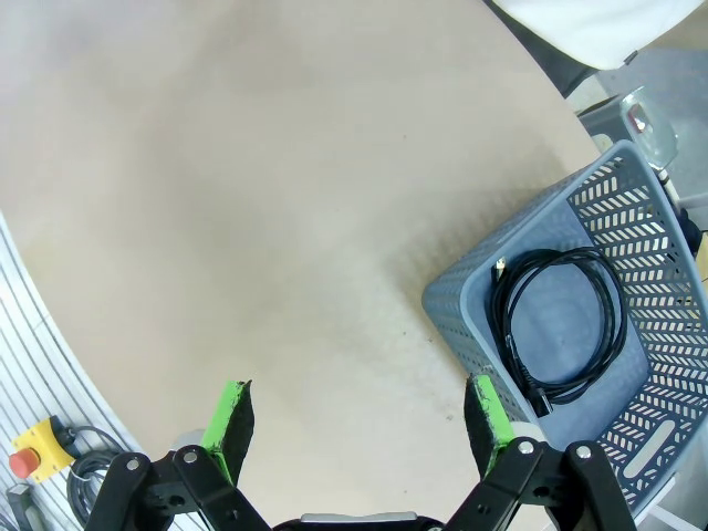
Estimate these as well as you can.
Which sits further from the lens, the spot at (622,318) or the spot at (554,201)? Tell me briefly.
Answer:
I'd go with the spot at (622,318).
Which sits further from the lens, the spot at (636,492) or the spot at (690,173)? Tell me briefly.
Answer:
I'd go with the spot at (690,173).
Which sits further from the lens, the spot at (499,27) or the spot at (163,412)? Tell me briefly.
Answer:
I'd go with the spot at (499,27).
